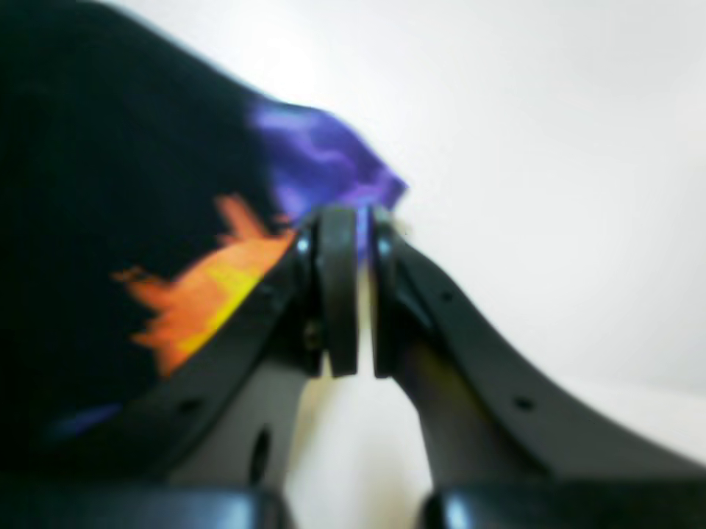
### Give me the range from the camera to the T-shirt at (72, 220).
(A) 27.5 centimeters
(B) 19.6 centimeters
B

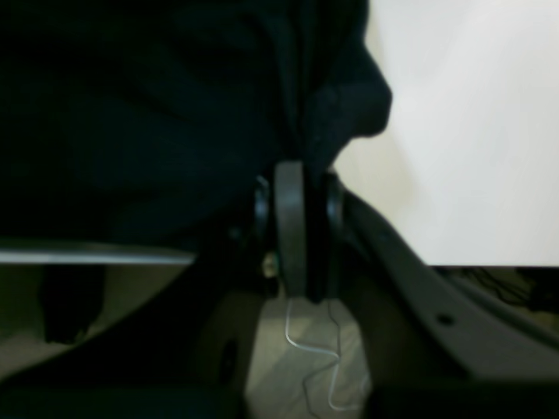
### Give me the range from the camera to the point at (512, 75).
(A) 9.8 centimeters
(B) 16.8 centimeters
B

